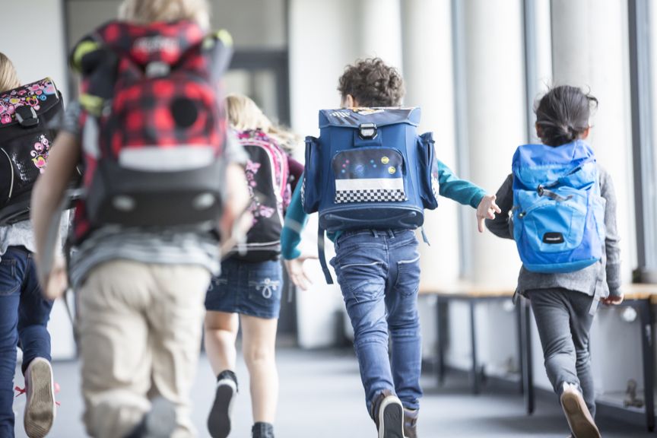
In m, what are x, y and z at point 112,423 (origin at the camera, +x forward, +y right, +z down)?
(3.97, -0.41, 0.39)

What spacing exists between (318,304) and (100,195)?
16.2 meters

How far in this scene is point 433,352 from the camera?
15.2 meters

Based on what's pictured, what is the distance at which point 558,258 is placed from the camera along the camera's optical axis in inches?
275

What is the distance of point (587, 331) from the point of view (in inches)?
285

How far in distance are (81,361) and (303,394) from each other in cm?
878

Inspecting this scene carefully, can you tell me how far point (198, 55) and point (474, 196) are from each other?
308cm

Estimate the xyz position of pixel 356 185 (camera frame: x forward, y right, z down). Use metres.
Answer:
(6.80, 0.09, -0.11)

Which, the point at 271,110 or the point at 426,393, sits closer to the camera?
the point at 426,393

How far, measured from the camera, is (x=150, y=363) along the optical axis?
417cm

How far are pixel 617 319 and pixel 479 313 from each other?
3576 millimetres

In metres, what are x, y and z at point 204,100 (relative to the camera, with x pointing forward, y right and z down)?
(4.08, -0.24, -0.23)

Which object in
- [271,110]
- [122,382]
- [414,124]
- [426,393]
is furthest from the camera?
[271,110]

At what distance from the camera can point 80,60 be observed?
419 centimetres

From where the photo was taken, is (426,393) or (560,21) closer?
(560,21)

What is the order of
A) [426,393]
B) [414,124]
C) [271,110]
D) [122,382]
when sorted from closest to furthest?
[122,382]
[414,124]
[426,393]
[271,110]

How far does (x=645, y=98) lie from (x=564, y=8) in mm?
1439

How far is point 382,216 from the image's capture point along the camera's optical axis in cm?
681

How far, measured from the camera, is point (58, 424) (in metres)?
10.3

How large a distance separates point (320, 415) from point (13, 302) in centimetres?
380

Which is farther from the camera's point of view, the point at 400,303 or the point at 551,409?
the point at 551,409

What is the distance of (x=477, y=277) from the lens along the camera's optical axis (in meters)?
14.0

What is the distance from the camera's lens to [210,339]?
25.5 feet
